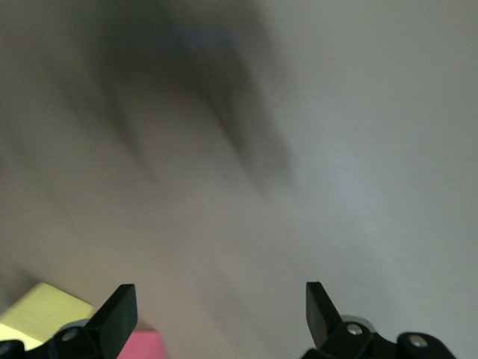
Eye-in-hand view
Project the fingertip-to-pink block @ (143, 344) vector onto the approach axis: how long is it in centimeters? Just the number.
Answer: 15.7
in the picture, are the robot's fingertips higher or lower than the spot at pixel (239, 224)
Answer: lower
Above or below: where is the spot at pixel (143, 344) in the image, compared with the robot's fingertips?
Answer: below
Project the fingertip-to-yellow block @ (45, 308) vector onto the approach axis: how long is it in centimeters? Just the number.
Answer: 12.6
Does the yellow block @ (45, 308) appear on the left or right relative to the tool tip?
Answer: left
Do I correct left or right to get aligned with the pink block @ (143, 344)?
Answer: left
